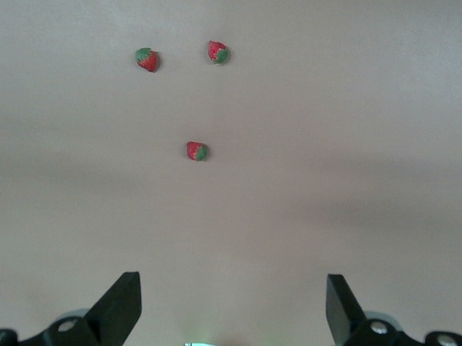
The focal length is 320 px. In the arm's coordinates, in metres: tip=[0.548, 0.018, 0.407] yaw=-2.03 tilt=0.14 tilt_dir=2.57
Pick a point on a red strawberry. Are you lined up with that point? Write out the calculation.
Red strawberry: at (196, 150)
Where the gripper would land: (252, 142)
Offset right in the picture: about -0.096 m
Offset up in the picture: about -0.009 m
Picture right, in the arm's axes = (cos(yaw), sin(yaw)) = (cos(-2.03), sin(-2.03)) = (-0.443, -0.896)
Picture up, in the arm's axes = (-sin(yaw), cos(yaw)) = (0.896, -0.443)
Move = offset right * picture right + offset up * picture up = -0.096 * (-0.443, -0.896) + (-0.009) * (0.896, -0.443) = (0.034, 0.090) m
Target = tip + move = (0.548, 0.018) + (0.034, 0.090) = (0.582, 0.108) m
Distance to move = sqrt(0.034^2 + 0.090^2) = 0.096 m
Lined up (within 0.02 m)? 0.096 >= 0.02, so no
